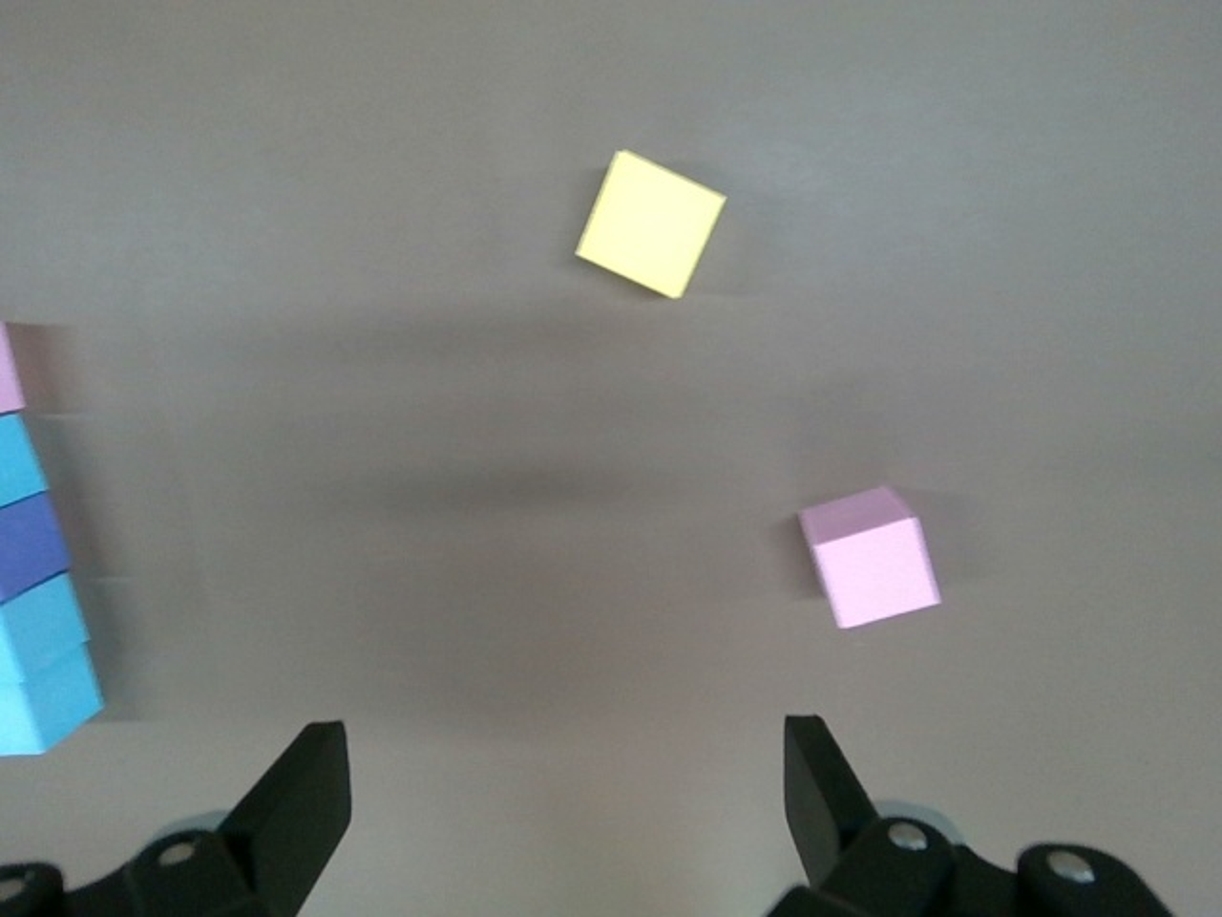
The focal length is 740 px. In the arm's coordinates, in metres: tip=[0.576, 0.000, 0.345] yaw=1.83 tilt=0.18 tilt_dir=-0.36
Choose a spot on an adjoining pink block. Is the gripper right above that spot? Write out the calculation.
Adjoining pink block: at (863, 535)
Spot straight below the gripper: (646, 418)
Gap right in the picture: about 0.133 m
Gap up in the picture: about -0.059 m
Picture right, in the arm's axes = (cos(yaw), sin(yaw)) = (cos(1.83), sin(1.83)) = (-0.256, 0.967)
Picture up, in the arm's axes = (-sin(yaw), cos(yaw)) = (-0.967, -0.256)
Move = gap right * picture right + gap up * picture up = 0.133 * (-0.256, 0.967) + (-0.059) * (-0.967, -0.256) = (0.023, 0.144) m
New position = tip + move = (0.576, 0.000) + (0.023, 0.144) = (0.599, 0.144) m
Distance to move = sqrt(0.023^2 + 0.144^2) = 0.146 m
Lined up (within 0.02 m)? 0.146 >= 0.02, so no
